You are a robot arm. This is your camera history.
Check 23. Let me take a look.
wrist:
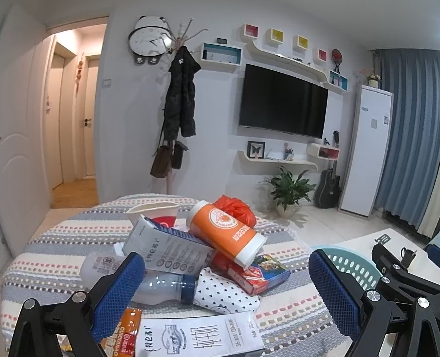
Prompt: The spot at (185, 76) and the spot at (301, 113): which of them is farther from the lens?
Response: spot at (301, 113)

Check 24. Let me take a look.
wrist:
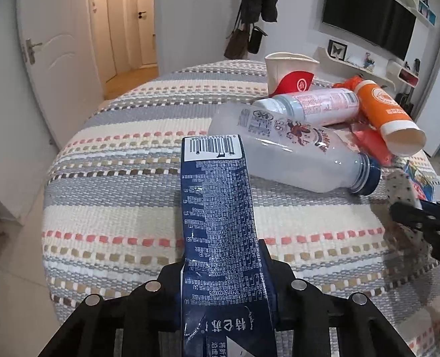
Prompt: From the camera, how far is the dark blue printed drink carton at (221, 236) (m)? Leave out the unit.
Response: 0.10

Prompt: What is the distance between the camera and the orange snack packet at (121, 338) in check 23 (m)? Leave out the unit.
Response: 0.14

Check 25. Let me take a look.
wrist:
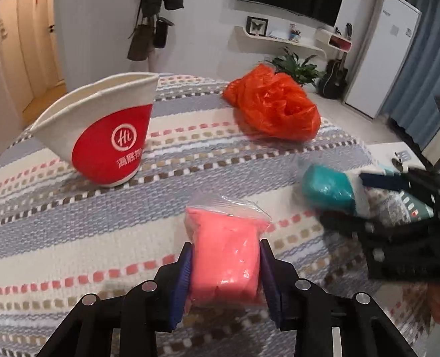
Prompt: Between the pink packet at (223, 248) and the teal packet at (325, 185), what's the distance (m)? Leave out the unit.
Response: 0.10

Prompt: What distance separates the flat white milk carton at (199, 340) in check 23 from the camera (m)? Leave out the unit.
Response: 0.16

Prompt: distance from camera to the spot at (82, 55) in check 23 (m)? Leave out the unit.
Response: 2.29

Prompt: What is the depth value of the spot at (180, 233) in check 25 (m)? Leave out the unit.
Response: 0.14

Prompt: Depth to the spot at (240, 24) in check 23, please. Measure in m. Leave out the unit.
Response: 1.62

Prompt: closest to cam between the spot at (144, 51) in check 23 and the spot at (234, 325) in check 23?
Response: spot at (234, 325) in check 23

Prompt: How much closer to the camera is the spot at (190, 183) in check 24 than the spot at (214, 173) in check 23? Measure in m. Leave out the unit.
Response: 1.92

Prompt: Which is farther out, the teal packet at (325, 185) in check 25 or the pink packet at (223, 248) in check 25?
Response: teal packet

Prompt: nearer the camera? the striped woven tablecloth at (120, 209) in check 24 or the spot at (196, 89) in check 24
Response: striped woven tablecloth at (120, 209) in check 24

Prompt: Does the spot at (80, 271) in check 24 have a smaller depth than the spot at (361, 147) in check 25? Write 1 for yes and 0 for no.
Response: 1

